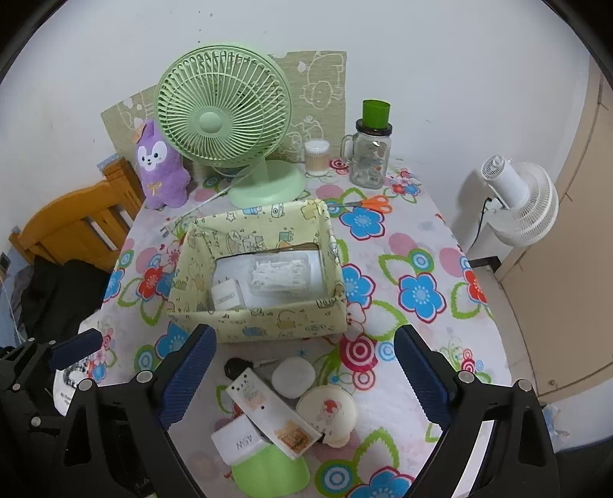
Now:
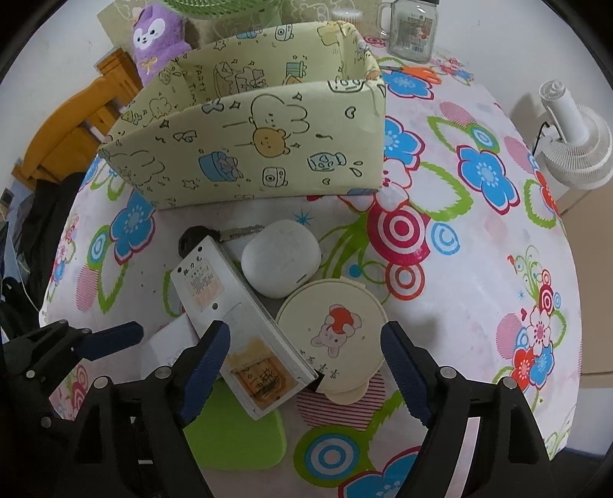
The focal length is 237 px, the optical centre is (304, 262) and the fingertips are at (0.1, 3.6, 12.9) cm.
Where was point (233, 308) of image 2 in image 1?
[274, 408]
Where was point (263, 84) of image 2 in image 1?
[263, 246]
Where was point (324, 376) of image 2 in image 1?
[325, 434]
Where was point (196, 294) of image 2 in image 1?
[248, 401]
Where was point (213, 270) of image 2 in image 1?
[257, 388]
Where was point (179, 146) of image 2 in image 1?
[233, 325]
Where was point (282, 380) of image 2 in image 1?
[306, 438]
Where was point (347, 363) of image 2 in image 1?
[336, 426]
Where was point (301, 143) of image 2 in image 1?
[302, 324]
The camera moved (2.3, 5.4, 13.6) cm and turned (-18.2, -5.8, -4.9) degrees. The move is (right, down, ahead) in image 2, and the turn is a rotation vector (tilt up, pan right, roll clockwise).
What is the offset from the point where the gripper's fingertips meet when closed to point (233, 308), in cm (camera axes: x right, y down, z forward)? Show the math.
Match in image 1: (274, 408)
Lens distortion: too large to triangulate
Depth by eye ≈ 13.5 cm
Right of the camera ≈ -4.3 cm
Down from the camera ≈ 2.8 cm
From the fingertips = (right, down, depth) − fingertips = (-4.3, 2.8, 13.5) − (0.1, 3.6, 12.9) = (-4.4, -0.8, 0.6) cm
Between the fingers? maybe
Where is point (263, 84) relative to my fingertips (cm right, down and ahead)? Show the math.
Match in image 1: (263, 246)
Lens distortion: too large to triangulate
Depth by eye ≈ 20.3 cm
Right of the camera ≈ -4.5 cm
Down from the camera ≈ -19.5 cm
From the fingertips = (right, down, depth) − fingertips = (-4.5, -19.5, 20.3) − (0.1, 3.6, 12.9) = (-4.6, -23.1, 7.4) cm
Between the fingers? no
